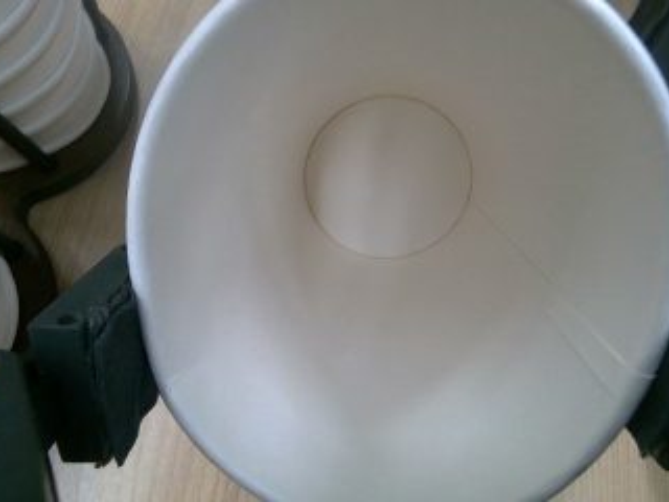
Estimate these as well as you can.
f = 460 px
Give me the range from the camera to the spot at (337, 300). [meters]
0.122 m

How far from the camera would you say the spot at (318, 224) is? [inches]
5.8 in

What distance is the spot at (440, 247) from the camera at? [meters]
0.139 m

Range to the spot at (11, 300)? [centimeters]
15.6 cm

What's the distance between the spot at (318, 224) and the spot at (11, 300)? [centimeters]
11.4 cm

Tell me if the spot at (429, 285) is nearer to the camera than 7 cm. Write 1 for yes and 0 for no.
0

